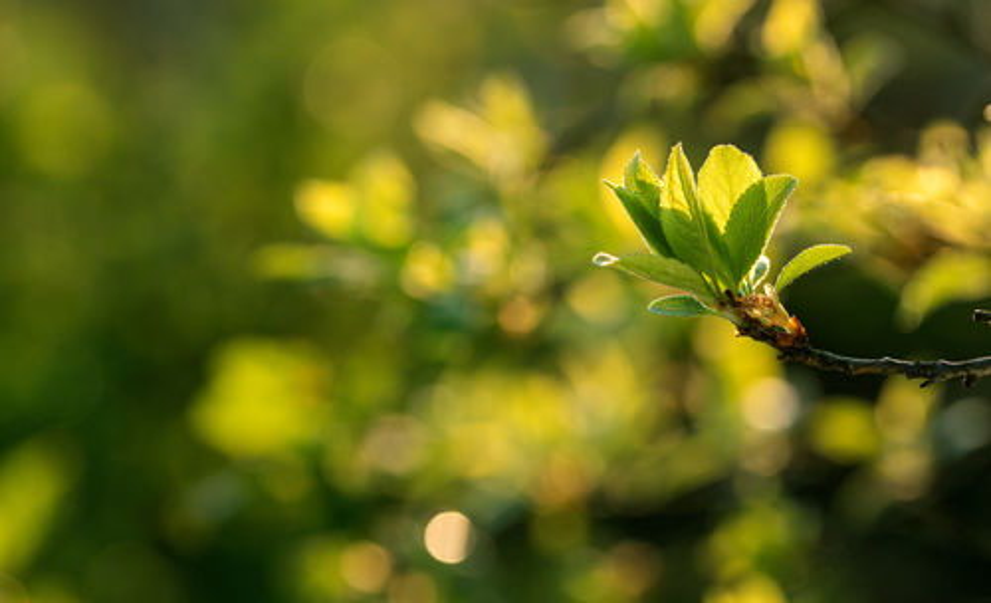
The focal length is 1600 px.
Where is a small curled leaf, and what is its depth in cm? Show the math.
Pixel: (659, 270)
Opposite edges: (595, 254), (708, 286)
Apparent size = √((708 − 595)² + (286 − 254)²) = 117 px
Real size ≈ 2.4 cm
Depth = focal length × real size / apparent size = 1600 × 2.4 / 117 = 32.8 cm
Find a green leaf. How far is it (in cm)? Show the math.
Pixel: (688, 219)
Opposite edges: (668, 157), (720, 280)
Apparent size = √((720 − 668)² + (280 − 157)²) = 134 px
Real size ≈ 2.7 cm
Depth = focal length × real size / apparent size = 1600 × 2.7 / 134 = 32.2 cm
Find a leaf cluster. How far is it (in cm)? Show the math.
Pixel: (708, 231)
Opposite edges: (609, 187), (847, 252)
Apparent size = √((847 − 609)² + (252 − 187)²) = 247 px
Real size ≈ 5.0 cm
Depth = focal length × real size / apparent size = 1600 × 5.0 / 247 = 32.4 cm
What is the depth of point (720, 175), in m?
0.321
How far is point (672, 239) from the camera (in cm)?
32.7
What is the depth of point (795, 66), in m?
0.484
